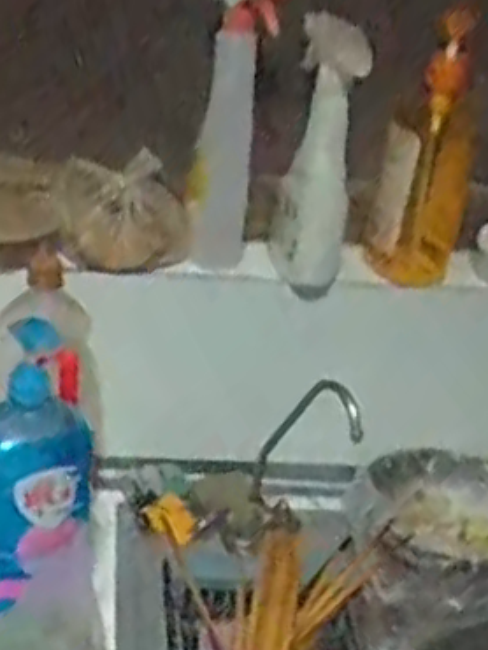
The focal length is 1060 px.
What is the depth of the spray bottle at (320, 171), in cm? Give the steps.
Endpoints: (342, 17), (298, 294)
Actual span ≈ 28.8 cm
Span in pixels = sqrt((342 - 298)^2 + (294 - 17)^2) = 280 px
Depth = focal length * actual span / span in pixels = 1060 * 28.8 / 280 = 109.0 cm
